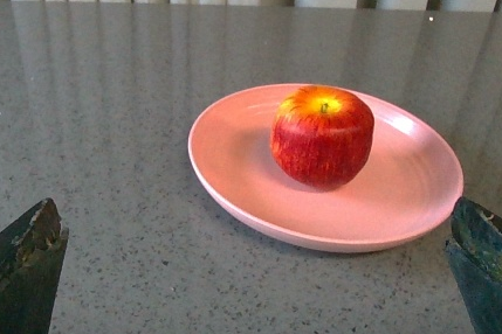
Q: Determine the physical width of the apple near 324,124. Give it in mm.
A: 67 millimetres.
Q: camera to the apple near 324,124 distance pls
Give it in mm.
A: 304 millimetres.
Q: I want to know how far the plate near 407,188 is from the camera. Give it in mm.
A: 333 millimetres.
